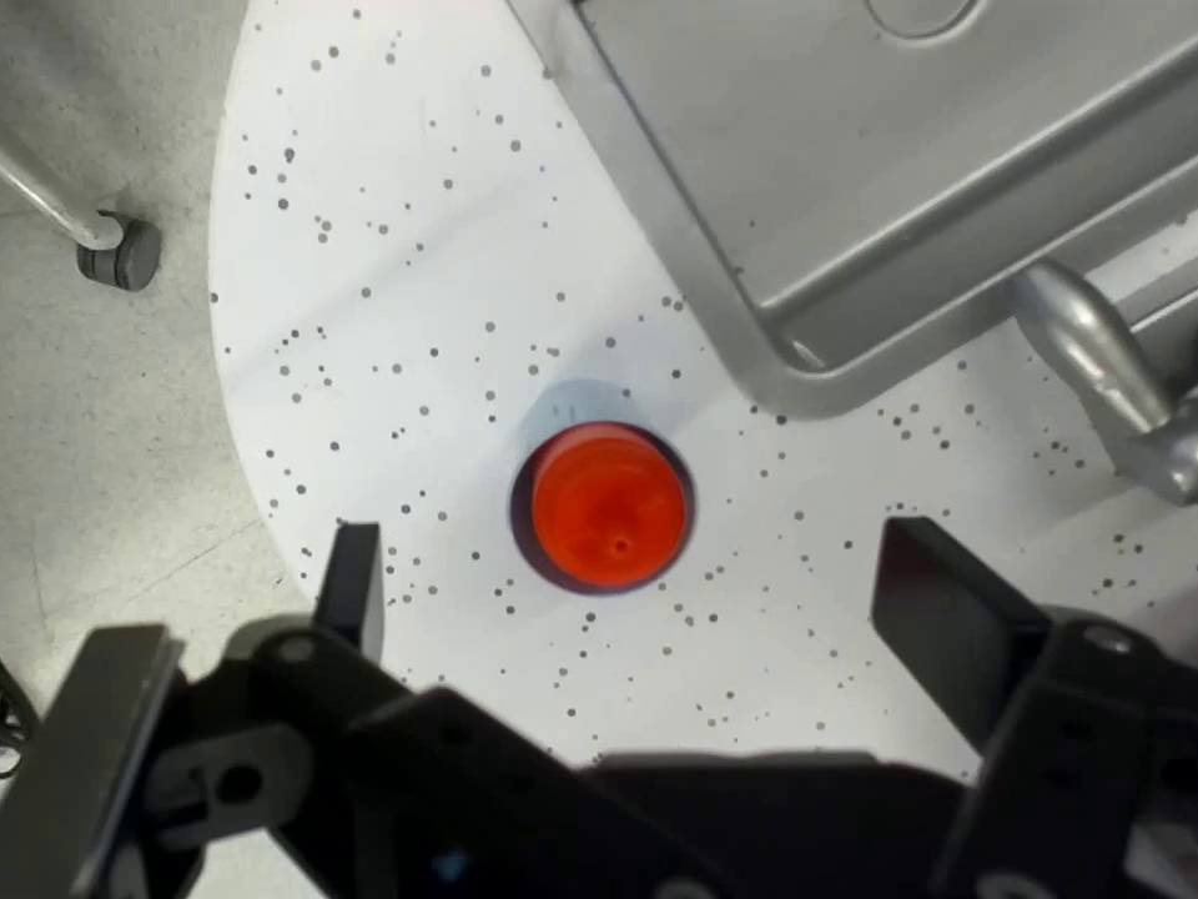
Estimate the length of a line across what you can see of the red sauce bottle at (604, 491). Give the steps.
Physical size: about 3.9 cm
Edge pixels: (604, 422), (604, 593)
Size in pixels = 593 - 422 = 171 px
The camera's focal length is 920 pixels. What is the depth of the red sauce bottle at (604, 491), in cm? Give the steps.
Depth = focal length * physical size / size in pixels = 920 * 3.9 / 171 = 21.0 cm
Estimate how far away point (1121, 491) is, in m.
0.280
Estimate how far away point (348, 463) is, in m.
0.295
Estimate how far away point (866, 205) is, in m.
0.321
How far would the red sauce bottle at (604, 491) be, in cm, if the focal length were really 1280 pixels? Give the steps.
Depth = focal length * physical size / size in pixels = 1280 * 3.9 / 171 = 29.2 cm
